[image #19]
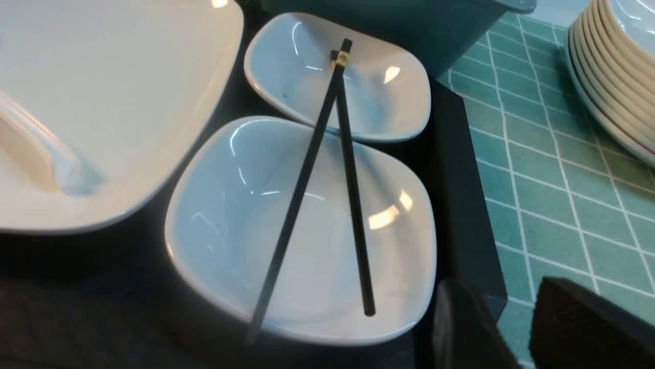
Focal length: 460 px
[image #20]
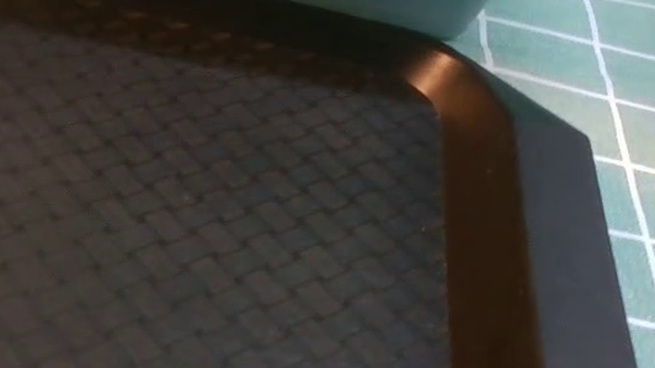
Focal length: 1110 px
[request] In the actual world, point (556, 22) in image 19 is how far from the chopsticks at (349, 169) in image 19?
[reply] 49.0 centimeters
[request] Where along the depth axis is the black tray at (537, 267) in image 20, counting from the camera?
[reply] 27.8 centimeters
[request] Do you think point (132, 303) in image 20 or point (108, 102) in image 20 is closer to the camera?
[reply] point (132, 303) in image 20
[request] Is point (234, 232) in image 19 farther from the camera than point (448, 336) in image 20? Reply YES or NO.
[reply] NO
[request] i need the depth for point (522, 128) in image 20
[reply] 32.7 centimeters
